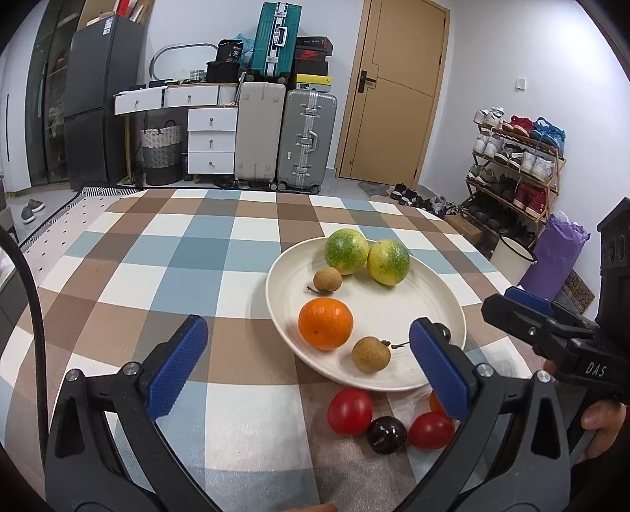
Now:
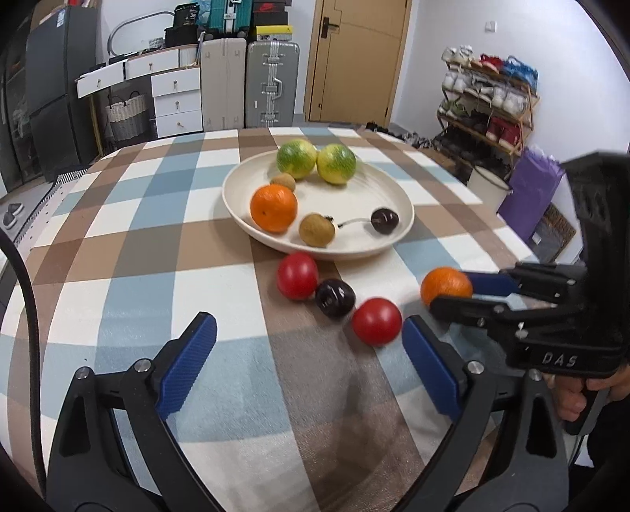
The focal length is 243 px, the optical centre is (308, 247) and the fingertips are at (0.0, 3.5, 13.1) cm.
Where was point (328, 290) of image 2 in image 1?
[381, 431]
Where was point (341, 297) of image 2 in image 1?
[394, 438]
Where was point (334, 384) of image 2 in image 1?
out of view
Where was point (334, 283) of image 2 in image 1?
[388, 422]
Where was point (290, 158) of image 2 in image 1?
[341, 254]
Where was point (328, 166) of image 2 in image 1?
[382, 267]
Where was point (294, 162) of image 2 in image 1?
[346, 259]
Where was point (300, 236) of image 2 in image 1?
[352, 360]
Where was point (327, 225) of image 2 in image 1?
[384, 353]
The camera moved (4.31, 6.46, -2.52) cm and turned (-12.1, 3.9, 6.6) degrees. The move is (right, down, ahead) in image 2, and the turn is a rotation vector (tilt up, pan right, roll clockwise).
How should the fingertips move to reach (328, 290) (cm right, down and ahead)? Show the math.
In image 1: (381, 431)
Lens distortion: too large to triangulate
Depth by eye ≈ 19.0 cm
Right of the camera = (x - centre x) × depth / focal length = (328 - 308) × 19.0 / 243 = 1.6 cm
Down from the camera = (y - centre y) × depth / focal length = (290 - 247) × 19.0 / 243 = 3.4 cm
Offset = (right, down, depth) - fingertips = (1.6, 3.4, 19.0) - (0.0, 3.5, 13.1) = (1.6, -0.1, 5.9) cm
Between the fingers? no
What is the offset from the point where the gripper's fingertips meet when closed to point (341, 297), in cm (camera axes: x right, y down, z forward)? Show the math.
In image 1: (394, 438)
Lens distortion: too large to triangulate
Depth by eye ≈ 18.5 cm
Right of the camera = (x - centre x) × depth / focal length = (341 - 308) × 18.5 / 243 = 2.5 cm
Down from the camera = (y - centre y) × depth / focal length = (297 - 247) × 18.5 / 243 = 3.8 cm
Offset = (right, down, depth) - fingertips = (2.5, 3.8, 18.5) - (0.0, 3.5, 13.1) = (2.5, 0.3, 5.4) cm
Between the fingers? no
